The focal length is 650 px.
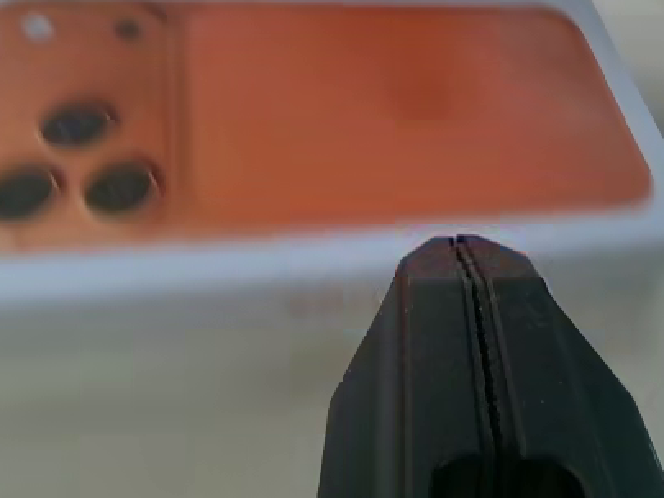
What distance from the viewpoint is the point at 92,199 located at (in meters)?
0.147

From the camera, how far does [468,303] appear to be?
7.2cm

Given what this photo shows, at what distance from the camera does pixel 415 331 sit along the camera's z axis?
6.9cm

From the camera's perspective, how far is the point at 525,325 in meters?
0.069

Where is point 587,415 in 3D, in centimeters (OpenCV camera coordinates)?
(2.4, 1.6, 6.1)

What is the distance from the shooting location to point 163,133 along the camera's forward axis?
0.155 meters

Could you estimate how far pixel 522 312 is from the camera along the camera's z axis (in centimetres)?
7.1

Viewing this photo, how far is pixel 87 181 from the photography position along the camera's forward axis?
0.148m

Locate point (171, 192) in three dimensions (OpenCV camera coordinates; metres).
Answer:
(-0.036, -0.013, 0.148)

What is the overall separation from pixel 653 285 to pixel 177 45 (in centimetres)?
15.1

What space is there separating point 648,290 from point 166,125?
142 mm

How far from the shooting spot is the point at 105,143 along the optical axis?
15.2 centimetres

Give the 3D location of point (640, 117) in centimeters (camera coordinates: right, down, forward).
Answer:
(9.3, -4.0, 18.5)

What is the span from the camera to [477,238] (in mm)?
92
